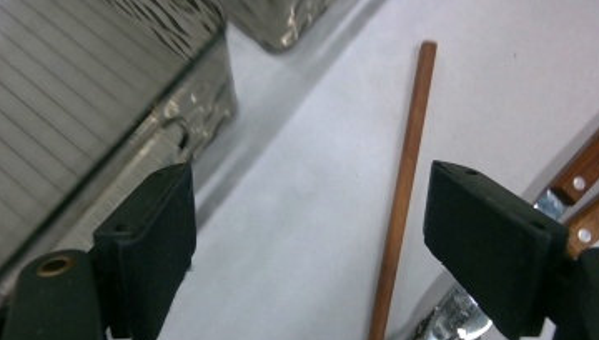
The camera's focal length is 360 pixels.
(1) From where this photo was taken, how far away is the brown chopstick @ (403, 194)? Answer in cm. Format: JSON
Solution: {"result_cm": 19}
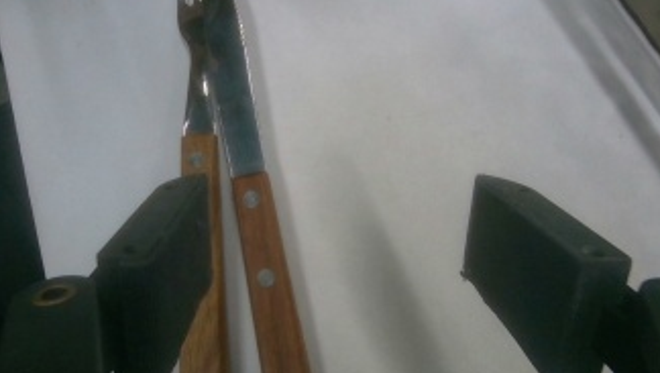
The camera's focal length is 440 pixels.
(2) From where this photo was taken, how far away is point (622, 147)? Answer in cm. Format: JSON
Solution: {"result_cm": 16}
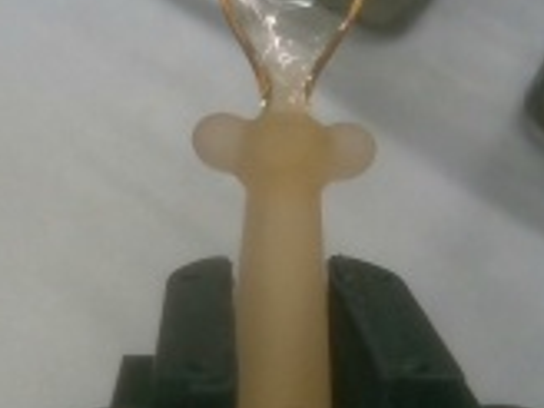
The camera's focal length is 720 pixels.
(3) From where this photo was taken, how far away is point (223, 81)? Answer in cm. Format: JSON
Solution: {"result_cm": 21}
